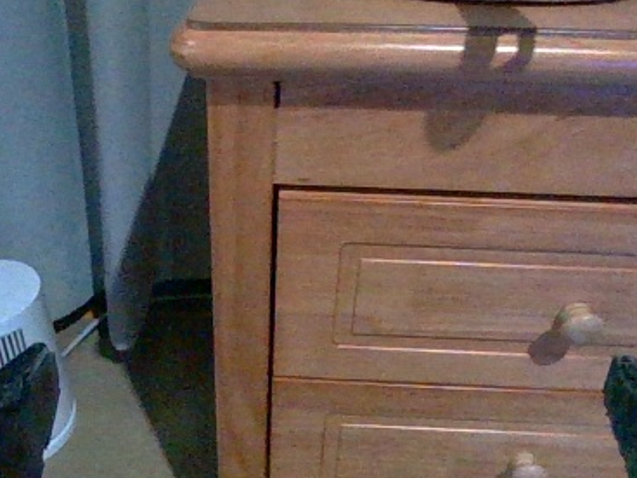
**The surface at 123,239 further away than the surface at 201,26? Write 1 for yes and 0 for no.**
1

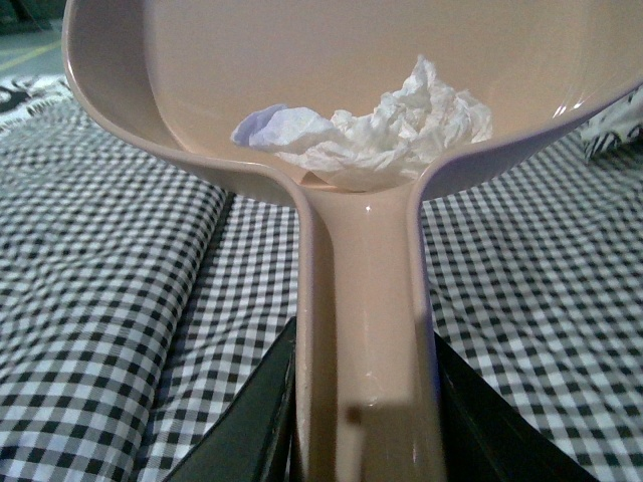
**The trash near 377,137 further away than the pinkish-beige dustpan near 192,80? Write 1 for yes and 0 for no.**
0

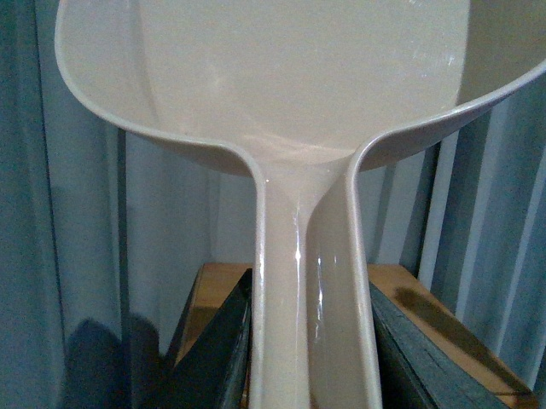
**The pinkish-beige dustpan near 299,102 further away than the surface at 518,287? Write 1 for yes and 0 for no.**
0

